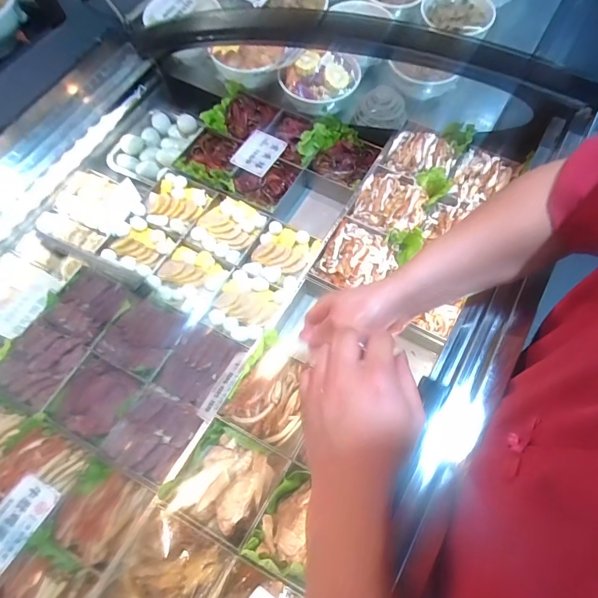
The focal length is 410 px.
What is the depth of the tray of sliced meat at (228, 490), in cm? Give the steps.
Edge pixels: (247, 437), (197, 525)
Physical size ≈ 13.3 cm
Size in pixels = √((247 - 197)² + (525 - 437)²) = 101 px
Depth = focal length · physical size / size in pixels = 410 · 13.3 / 101 = 54.0 cm
